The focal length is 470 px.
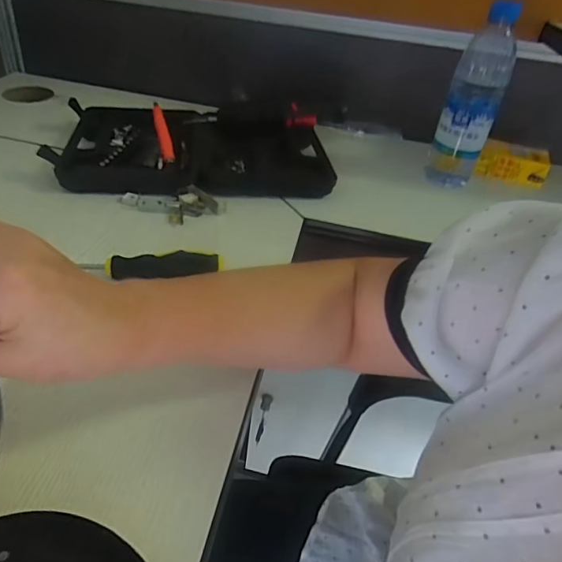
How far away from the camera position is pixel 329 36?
682 millimetres

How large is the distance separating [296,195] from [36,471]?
1.361 ft

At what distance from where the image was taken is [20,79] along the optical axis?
0.796 m

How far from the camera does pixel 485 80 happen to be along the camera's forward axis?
591mm

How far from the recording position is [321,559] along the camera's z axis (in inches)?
18.71

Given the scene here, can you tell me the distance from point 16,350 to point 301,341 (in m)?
0.187

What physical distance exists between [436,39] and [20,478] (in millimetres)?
708

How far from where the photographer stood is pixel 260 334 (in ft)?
1.010

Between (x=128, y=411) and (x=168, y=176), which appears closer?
(x=128, y=411)

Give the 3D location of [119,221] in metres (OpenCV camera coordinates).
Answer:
(-0.184, -0.068, 0.515)

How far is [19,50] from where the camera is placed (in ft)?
2.660

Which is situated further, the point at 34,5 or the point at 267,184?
the point at 34,5

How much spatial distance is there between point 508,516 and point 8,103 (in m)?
0.830

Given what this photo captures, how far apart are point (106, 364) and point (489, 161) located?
614mm

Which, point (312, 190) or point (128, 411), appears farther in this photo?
point (312, 190)

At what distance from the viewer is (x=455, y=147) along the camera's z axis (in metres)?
0.611

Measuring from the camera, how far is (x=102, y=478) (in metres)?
0.294

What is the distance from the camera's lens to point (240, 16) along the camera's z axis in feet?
2.243

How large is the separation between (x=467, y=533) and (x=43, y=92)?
858 millimetres

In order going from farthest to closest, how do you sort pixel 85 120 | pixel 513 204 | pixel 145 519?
pixel 85 120 → pixel 513 204 → pixel 145 519

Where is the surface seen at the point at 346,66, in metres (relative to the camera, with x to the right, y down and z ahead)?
(0.104, -0.343, 0.733)

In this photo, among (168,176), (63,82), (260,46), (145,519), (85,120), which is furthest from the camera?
(63,82)

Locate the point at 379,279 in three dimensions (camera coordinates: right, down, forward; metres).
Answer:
(0.076, -0.002, 0.372)
